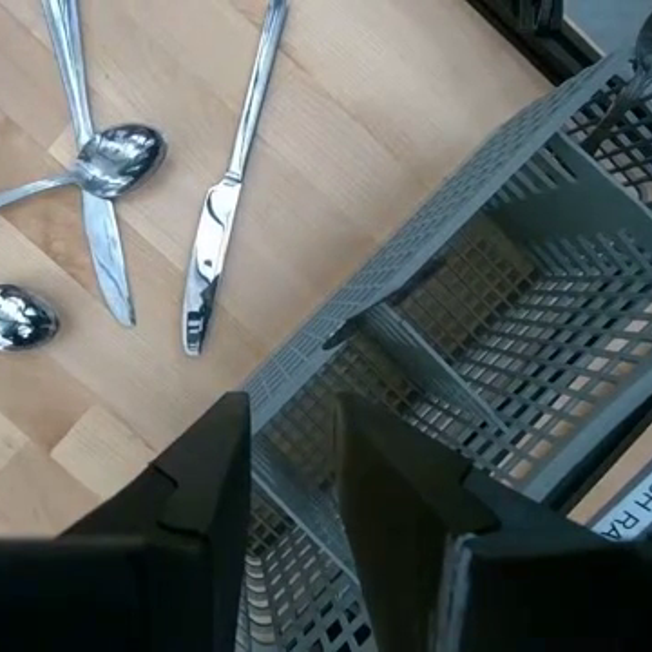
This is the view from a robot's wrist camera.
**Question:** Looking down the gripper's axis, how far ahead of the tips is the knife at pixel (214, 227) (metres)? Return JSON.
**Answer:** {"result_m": 0.264}

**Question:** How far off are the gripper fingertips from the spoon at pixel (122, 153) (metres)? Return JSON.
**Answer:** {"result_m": 0.263}

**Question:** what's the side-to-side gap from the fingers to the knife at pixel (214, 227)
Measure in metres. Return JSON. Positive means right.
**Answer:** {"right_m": -0.026}

